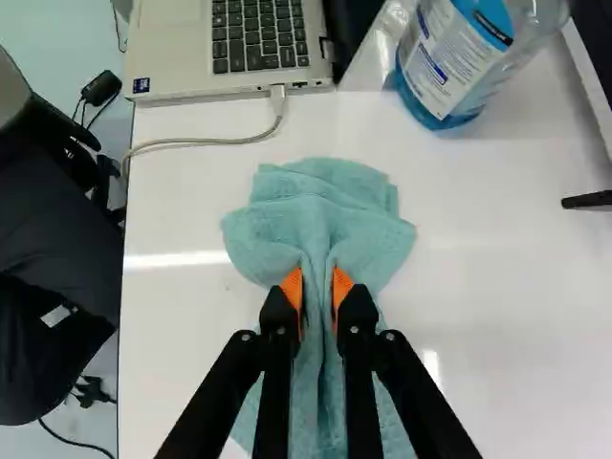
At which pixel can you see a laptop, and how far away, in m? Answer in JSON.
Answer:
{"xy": [219, 47], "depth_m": 0.243}

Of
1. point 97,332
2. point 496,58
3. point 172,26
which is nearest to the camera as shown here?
point 496,58

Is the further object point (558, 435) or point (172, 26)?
point (172, 26)

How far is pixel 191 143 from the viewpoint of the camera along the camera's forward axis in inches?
9.34

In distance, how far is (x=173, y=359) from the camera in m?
0.198

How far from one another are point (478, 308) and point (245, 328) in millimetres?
217

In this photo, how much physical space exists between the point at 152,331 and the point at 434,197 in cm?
29.7

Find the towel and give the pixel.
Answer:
(319, 216)

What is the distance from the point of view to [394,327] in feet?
0.682

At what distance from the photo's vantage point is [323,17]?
25.5 cm

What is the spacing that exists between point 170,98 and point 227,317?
0.237 meters

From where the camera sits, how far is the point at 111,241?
0.439 m

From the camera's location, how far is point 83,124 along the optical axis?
3.552 feet

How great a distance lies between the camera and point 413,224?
227mm

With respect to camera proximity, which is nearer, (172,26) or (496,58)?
(496,58)

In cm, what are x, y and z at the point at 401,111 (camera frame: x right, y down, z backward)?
(9.6, -14.1, -25.2)

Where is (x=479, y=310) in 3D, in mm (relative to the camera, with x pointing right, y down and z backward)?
(154, 67, -212)

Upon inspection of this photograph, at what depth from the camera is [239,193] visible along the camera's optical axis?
228mm

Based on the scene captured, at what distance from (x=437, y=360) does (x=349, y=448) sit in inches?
6.42
